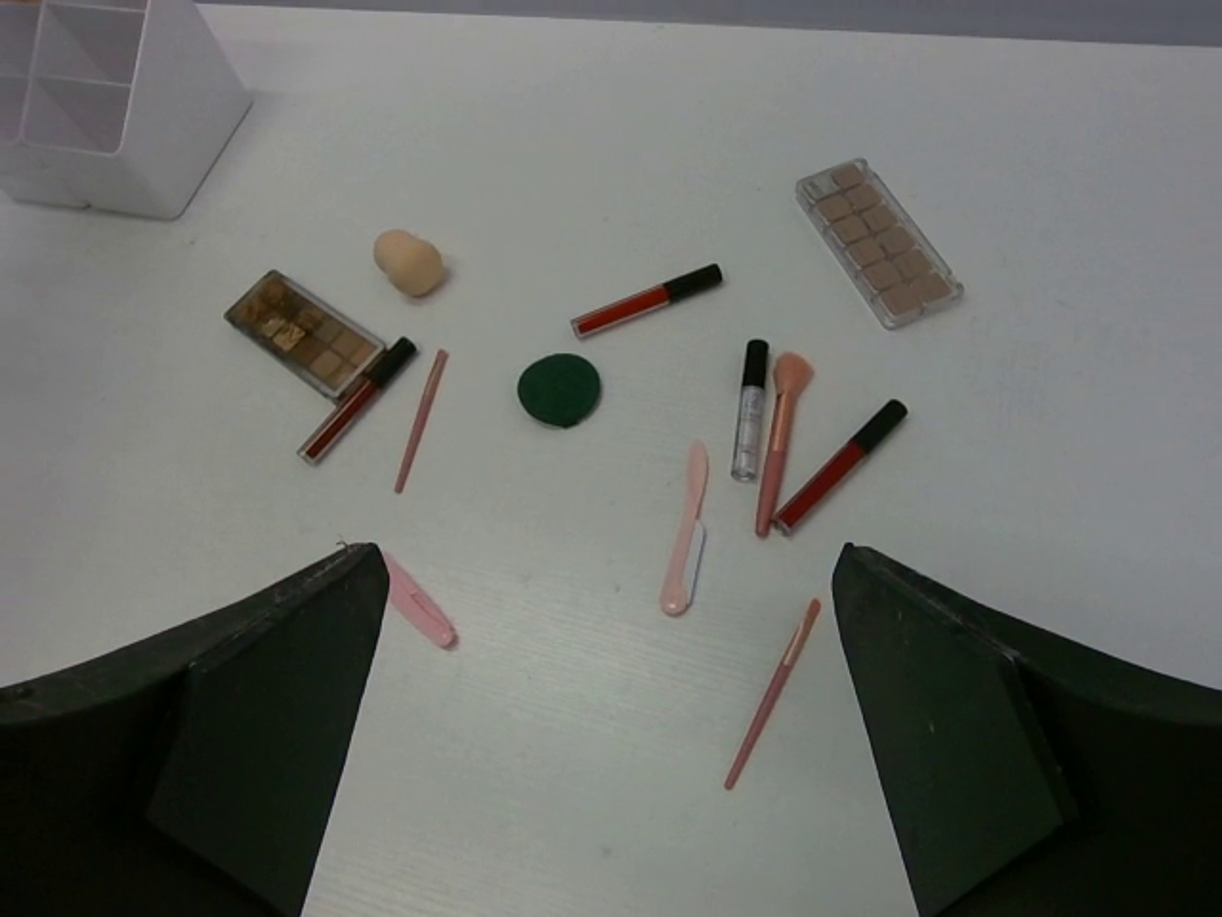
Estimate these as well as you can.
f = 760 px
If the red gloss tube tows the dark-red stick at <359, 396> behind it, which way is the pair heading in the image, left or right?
Right.
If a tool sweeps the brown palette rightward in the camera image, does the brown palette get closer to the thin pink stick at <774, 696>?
Yes.
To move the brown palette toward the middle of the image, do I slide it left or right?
Right.
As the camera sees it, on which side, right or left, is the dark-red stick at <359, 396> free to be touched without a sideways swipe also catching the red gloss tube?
Left.
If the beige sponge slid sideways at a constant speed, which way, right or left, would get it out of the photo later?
Right.
